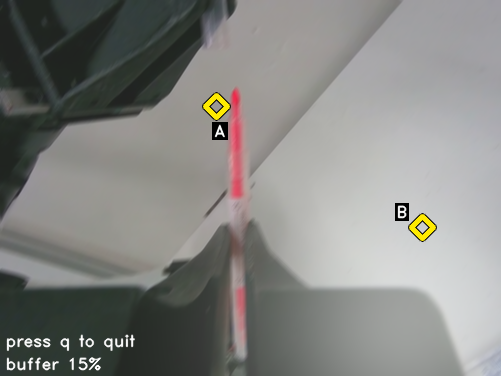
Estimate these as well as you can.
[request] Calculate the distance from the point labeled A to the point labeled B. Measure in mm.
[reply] approximately 413 mm
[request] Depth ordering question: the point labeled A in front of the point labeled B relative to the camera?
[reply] nope
